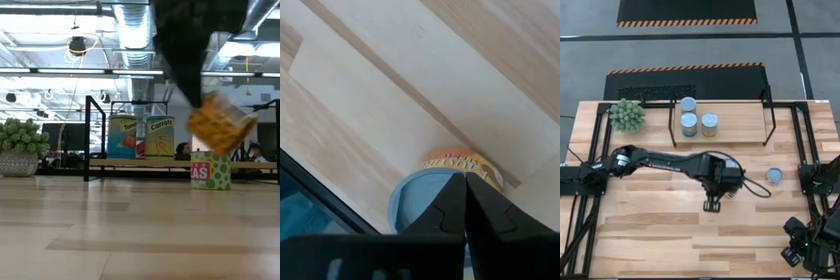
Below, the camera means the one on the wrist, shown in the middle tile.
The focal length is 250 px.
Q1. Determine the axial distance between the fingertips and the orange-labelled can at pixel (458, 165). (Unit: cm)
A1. 3.0

